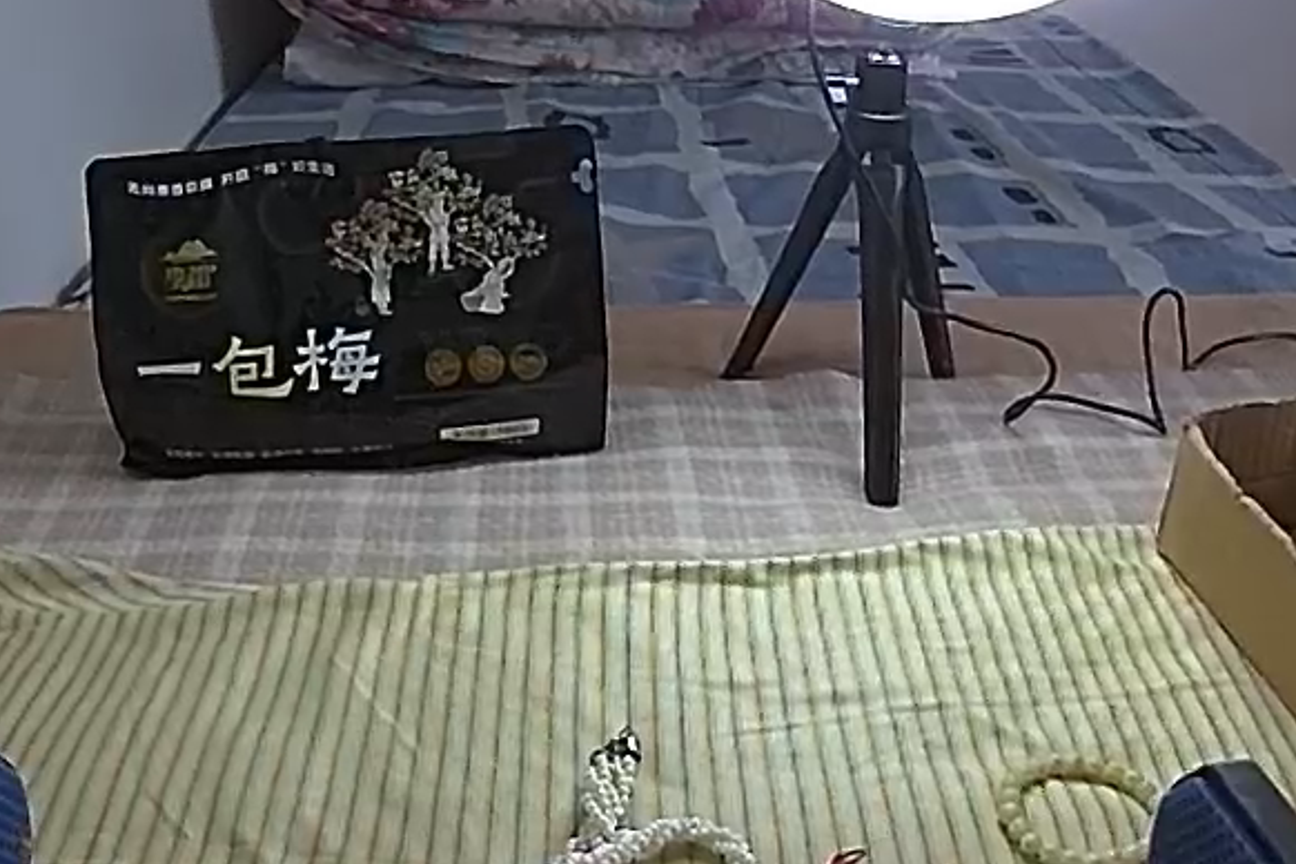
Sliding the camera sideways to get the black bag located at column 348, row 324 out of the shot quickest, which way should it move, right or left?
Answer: right
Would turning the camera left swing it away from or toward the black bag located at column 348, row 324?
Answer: toward
